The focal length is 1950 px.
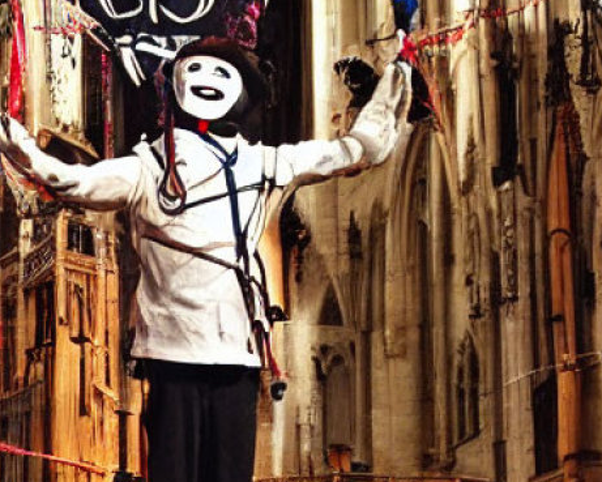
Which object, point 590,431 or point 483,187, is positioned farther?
point 483,187

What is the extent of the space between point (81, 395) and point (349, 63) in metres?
14.3

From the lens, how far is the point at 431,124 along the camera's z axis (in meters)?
22.8

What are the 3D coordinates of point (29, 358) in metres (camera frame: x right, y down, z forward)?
(-3.05, 1.32, 21.99)

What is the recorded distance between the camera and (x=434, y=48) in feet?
76.8

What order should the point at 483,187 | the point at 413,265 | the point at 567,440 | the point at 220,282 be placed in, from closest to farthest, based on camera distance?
the point at 220,282 < the point at 567,440 < the point at 483,187 < the point at 413,265

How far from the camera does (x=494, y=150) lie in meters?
20.8

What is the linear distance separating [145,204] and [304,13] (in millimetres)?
24676

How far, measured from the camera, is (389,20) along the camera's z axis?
26.2 meters

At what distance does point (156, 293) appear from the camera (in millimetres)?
7732

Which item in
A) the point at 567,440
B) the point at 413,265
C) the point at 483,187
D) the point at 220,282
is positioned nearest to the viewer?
the point at 220,282

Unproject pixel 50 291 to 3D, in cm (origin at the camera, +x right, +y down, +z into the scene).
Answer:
(-280, 57, 2183)

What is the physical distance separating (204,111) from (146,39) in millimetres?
24792

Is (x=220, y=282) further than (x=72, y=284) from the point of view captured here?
No

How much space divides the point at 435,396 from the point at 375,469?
166cm

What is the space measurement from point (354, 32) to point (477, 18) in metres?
8.70

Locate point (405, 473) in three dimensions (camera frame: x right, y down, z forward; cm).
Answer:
(130, 290, 2438)

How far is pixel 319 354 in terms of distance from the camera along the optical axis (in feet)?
89.8

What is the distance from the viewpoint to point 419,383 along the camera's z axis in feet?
81.0

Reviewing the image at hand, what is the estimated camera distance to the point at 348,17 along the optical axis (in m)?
29.6

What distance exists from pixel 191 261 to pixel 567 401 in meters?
10.3

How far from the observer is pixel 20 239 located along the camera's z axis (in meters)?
22.8
